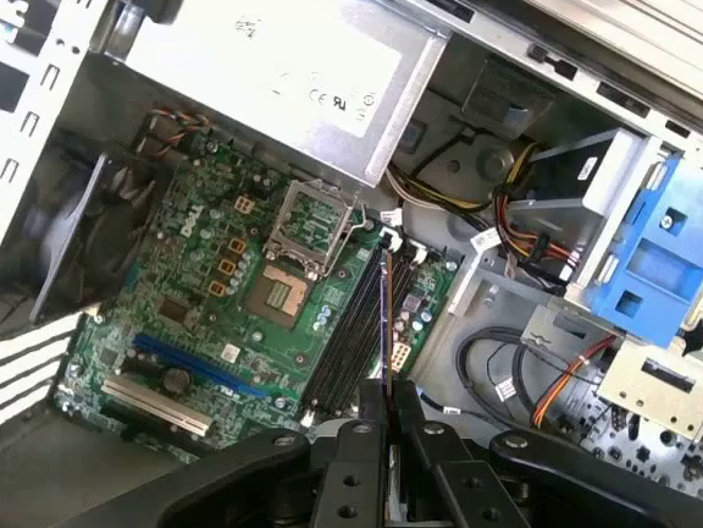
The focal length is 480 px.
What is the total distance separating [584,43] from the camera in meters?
0.21

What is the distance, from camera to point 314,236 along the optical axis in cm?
37.1

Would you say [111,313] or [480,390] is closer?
[111,313]

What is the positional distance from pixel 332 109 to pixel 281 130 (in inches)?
1.01

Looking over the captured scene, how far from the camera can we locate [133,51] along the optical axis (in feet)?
0.72

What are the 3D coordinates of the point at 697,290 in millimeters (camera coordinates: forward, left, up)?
(225, -164, -12)

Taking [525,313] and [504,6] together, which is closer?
[504,6]

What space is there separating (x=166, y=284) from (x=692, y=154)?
0.34m

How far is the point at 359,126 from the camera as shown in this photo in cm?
22.4

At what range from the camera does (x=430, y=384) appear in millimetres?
399

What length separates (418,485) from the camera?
108 millimetres

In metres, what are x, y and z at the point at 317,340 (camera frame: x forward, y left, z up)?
(0.379, 0.026, -0.060)

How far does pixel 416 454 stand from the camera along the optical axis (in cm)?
11.0

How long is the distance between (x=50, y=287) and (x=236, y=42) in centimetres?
14.6

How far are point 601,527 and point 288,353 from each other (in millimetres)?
307

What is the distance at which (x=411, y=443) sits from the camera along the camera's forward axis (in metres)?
0.12

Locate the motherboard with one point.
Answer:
[205, 307]

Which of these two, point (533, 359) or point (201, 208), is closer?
point (201, 208)
